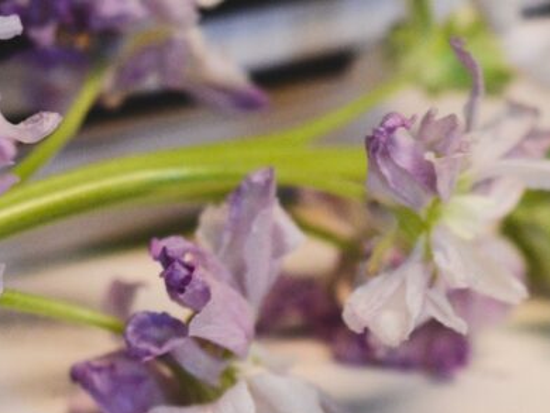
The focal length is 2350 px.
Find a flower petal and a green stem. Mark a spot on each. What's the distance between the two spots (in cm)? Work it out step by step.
Flower petal: at (250, 234), depth ≈ 32.7 cm
Green stem: at (133, 189), depth ≈ 34.4 cm
Gap in the image plane ≈ 2.1 cm
Depth gap = 34.4 − 32.7 = 1.7 cm
Total distance = √(gap in the image plane² + depth gap²) = √(2.1² + 1.7²) = 2.7 cm
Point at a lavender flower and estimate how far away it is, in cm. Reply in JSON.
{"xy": [209, 351], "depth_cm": 32.7}
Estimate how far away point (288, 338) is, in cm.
38.8
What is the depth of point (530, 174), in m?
0.336
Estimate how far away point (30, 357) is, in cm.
37.4
